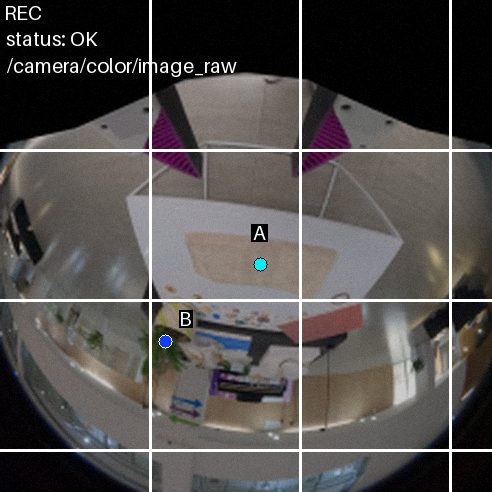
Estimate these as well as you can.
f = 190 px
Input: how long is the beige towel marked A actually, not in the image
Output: about 39.1cm
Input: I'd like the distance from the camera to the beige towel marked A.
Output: about 52.5cm
